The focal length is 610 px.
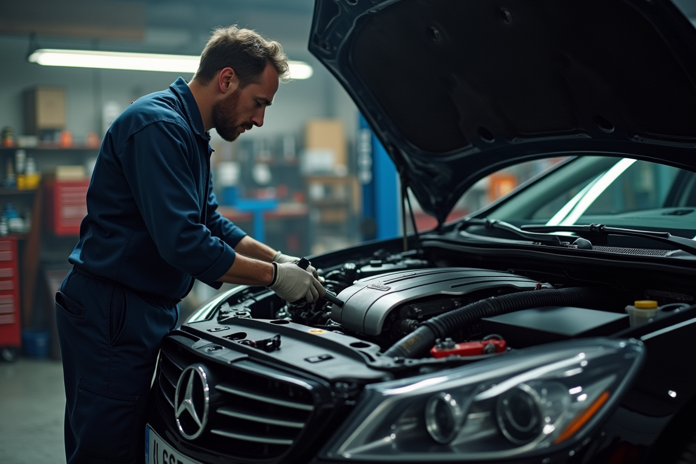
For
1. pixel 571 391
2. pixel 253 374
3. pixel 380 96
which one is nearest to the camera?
pixel 571 391

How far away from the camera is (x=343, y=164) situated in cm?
905

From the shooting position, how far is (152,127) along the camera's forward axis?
1.52 m

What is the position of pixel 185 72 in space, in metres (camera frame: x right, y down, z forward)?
(-1.77, -1.74, 6.63)

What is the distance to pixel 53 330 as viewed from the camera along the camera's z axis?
16.3 ft

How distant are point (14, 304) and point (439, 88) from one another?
3958 millimetres

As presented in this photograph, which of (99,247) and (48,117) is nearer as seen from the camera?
(99,247)

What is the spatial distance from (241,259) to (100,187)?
431 mm

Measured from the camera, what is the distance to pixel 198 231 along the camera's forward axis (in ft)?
4.86

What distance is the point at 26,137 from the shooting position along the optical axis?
18.8 feet

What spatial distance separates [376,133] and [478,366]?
4.50 feet

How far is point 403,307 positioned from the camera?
1.54m

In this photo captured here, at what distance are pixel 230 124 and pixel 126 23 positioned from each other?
537cm

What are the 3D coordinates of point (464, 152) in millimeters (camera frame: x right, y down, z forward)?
(427, -293, 2236)

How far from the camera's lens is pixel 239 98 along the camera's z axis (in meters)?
1.77

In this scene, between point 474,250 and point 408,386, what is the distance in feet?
3.34

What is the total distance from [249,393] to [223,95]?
35.6 inches

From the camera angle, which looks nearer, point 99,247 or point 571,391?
point 571,391

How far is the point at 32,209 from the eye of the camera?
213 inches

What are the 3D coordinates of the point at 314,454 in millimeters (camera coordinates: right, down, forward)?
(-59, 393, 1078)

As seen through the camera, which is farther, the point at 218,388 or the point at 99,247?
the point at 99,247

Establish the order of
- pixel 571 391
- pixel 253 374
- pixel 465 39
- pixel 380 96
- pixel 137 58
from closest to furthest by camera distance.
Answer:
pixel 571 391, pixel 253 374, pixel 465 39, pixel 380 96, pixel 137 58

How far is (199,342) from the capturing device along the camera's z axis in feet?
4.85
